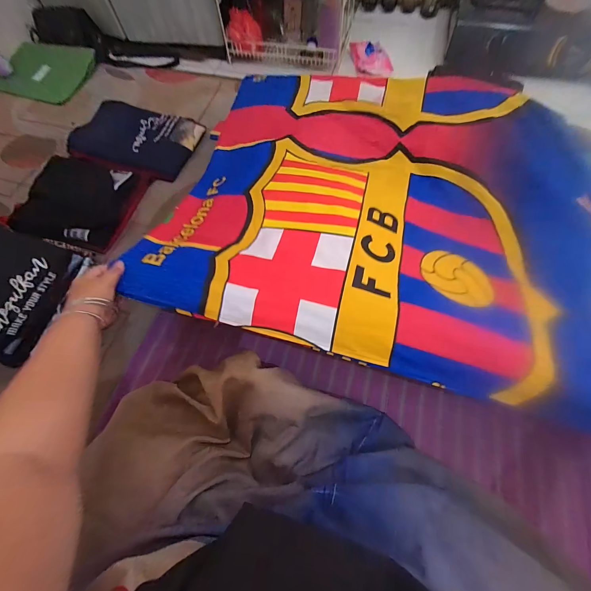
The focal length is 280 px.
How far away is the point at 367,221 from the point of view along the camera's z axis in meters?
0.510

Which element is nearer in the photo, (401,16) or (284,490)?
(284,490)

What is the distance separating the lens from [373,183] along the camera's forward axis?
575 millimetres

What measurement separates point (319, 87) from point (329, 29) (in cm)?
42.4

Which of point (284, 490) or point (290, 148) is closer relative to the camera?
point (284, 490)

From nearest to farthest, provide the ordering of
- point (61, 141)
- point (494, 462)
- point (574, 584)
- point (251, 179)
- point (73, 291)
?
point (574, 584)
point (73, 291)
point (494, 462)
point (251, 179)
point (61, 141)

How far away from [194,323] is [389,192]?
482 millimetres

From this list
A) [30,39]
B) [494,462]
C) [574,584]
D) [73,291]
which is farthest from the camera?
[30,39]

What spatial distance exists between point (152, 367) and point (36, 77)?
3.458ft

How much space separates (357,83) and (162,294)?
0.645 metres

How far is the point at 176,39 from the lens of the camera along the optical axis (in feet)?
3.185

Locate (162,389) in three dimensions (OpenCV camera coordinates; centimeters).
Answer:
(-23.0, 16.1, 48.6)

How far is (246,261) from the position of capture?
491 mm

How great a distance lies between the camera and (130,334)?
0.613 meters

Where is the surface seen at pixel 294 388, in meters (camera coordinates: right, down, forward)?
(-0.002, 0.134, 0.406)

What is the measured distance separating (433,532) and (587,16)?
1.295m

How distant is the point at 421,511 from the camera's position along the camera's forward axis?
337mm

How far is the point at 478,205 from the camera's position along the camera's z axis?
0.551 m

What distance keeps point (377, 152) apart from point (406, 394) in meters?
0.499

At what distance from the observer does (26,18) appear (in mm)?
956

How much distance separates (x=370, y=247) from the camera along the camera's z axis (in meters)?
0.486

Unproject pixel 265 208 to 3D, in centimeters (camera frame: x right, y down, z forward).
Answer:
(-5.9, -17.1, 55.1)

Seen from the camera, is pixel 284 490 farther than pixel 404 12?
No
